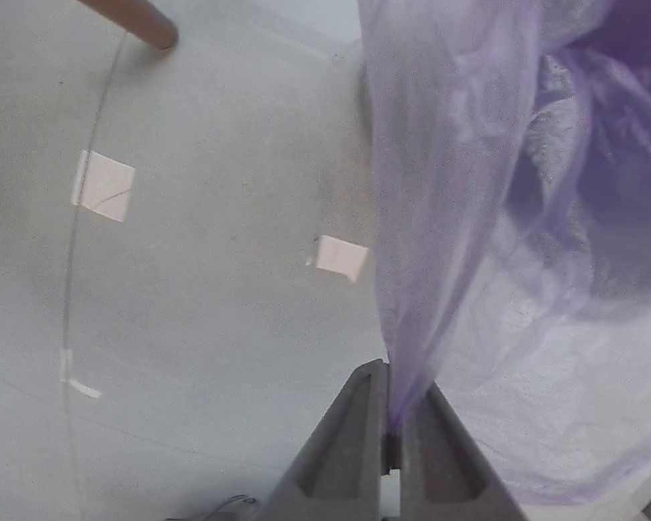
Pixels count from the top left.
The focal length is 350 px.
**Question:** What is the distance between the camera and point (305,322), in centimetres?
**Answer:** about 38.0 centimetres

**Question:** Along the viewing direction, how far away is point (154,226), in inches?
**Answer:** about 12.7 inches

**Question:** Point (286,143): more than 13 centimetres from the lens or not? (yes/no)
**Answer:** yes

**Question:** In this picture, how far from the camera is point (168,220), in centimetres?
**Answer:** about 32.3 centimetres

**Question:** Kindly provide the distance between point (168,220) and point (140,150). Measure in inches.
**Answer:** about 2.7 inches

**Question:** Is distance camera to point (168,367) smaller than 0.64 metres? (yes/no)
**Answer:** yes

